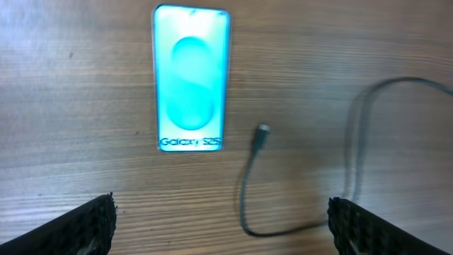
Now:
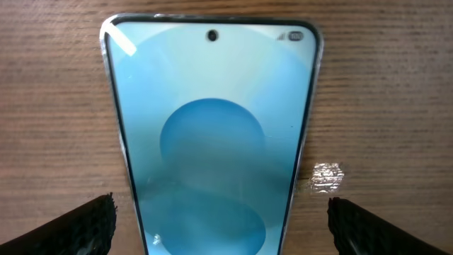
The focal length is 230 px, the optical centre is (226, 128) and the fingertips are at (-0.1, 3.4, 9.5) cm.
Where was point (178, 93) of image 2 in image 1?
[180, 34]
